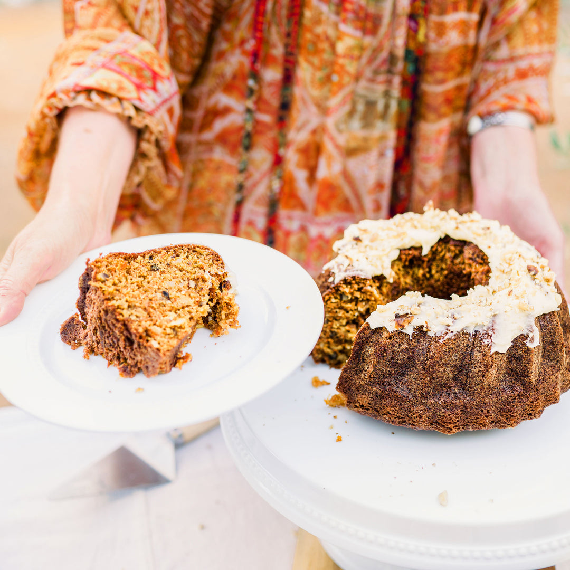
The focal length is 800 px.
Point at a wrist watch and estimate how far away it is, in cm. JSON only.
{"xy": [500, 121], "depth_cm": 71.2}
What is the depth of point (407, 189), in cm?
78.7
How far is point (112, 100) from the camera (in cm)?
61.9
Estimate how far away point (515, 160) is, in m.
0.71
